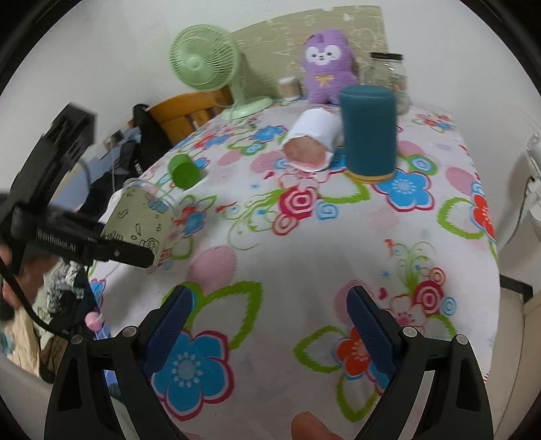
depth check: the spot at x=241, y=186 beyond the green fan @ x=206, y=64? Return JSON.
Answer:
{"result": false}
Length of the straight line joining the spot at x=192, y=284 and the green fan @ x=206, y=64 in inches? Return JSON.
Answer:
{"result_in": 20.4}
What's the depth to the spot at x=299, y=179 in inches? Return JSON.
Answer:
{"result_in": 10.2}
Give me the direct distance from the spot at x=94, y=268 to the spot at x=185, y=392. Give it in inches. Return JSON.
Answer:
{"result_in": 11.5}
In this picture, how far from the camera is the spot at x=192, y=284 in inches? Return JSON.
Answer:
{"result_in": 7.7}
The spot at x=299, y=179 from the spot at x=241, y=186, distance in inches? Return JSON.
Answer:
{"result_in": 3.2}
